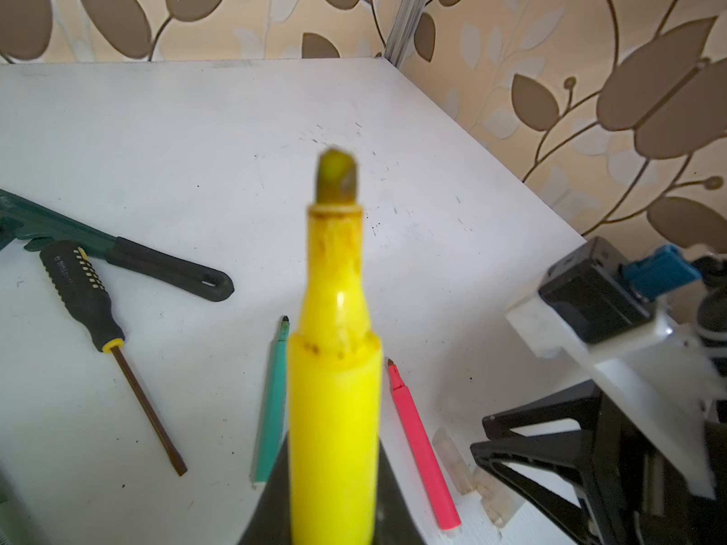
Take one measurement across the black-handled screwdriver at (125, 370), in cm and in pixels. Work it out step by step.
True size ≈ 18.7 cm
Edges: (54, 242), (183, 474)
Size in pixels = √((183 − 54)² + (474 − 242)²) = 265 px
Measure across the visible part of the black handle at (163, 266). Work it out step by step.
True size ≈ 10.5 cm
Edges: (111, 247), (232, 292)
Size in pixels = √((232 − 111)² + (292 − 247)²) = 129 px
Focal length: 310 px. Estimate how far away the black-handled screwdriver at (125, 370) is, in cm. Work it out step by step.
Distance = focal length × true size / size in pixels = 310 × 18.7 / 265 = 21.9 cm
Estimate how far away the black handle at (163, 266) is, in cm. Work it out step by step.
Distance = focal length × true size / size in pixels = 310 × 10.5 / 129 = 25.2 cm
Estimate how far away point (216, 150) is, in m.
0.377
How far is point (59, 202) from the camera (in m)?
0.284
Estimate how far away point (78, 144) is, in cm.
32.8
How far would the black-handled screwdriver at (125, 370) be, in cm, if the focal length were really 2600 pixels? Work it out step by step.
Distance = focal length × true size / size in pixels = 2600 × 18.7 / 265 = 183.5 cm
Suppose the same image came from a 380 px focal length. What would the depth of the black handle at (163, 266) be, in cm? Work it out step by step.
Distance = focal length × true size / size in pixels = 380 × 10.5 / 129 = 30.9 cm
